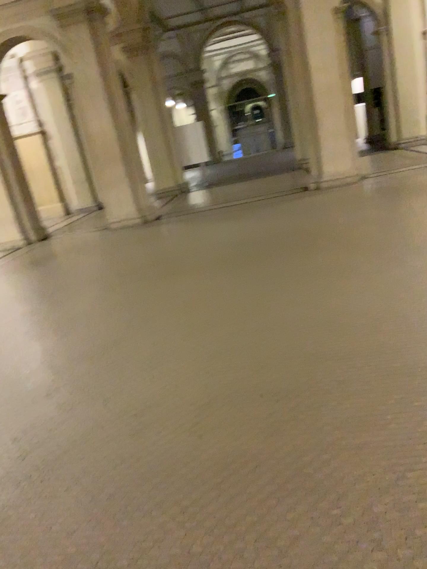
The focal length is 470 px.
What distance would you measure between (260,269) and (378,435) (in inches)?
112

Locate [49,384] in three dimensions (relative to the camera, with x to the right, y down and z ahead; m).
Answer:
(-1.15, 0.75, 3.34)

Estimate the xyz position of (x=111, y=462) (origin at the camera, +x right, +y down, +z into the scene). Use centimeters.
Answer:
(-50, 90, 232)

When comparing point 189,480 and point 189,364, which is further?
point 189,364

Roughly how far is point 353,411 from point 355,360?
1.69 feet

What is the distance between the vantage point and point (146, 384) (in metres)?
3.02

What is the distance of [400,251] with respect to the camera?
441 cm

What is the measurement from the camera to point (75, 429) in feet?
8.85

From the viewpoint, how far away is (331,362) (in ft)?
9.17

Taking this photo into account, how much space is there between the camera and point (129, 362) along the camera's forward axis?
3.40 metres

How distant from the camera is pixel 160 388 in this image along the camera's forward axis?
293 cm

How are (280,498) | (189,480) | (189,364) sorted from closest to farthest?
1. (280,498)
2. (189,480)
3. (189,364)

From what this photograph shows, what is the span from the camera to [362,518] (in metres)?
1.69

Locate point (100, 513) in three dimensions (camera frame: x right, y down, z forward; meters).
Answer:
(-0.47, 0.99, 2.00)

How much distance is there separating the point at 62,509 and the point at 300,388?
4.31 ft

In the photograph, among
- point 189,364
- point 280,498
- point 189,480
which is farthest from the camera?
point 189,364

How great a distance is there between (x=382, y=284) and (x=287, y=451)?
6.79ft

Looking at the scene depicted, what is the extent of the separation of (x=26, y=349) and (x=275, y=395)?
8.15 feet

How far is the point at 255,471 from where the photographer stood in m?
2.04

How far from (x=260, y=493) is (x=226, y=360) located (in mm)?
1264

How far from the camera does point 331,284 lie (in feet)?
13.1

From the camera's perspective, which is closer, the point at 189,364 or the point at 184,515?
the point at 184,515
